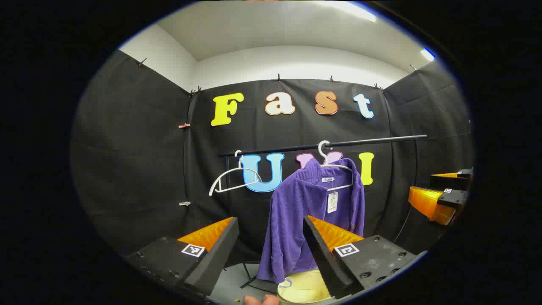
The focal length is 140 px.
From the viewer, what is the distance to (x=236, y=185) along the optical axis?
3.151 feet

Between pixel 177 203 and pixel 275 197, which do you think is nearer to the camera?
pixel 275 197

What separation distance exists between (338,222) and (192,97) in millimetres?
1576

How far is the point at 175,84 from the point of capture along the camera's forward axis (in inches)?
33.48

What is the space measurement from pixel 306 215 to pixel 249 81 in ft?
4.052

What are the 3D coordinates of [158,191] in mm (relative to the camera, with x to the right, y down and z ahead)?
(-782, 285, 665)

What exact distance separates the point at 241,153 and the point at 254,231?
0.770 m

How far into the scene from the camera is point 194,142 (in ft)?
3.331

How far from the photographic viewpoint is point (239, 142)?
1003 millimetres

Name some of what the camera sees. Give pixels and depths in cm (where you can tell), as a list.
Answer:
- pale yellow round laundry hamper [302,289]
- grey floor [230,281]
- purple ribbed long-sleeved jacket [297,212]: 39.8 cm
- black horizontal rail [360,142]: 38.8 cm

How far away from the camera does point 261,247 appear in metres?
0.906

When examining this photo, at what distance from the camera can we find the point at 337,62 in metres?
1.069

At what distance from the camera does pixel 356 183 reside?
0.421 metres

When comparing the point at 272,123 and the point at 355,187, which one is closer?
the point at 355,187

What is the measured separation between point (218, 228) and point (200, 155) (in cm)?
103.7

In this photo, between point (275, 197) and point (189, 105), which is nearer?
point (275, 197)

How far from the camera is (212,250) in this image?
2.67 inches

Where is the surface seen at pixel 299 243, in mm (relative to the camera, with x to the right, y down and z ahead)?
(111, 387, 408)
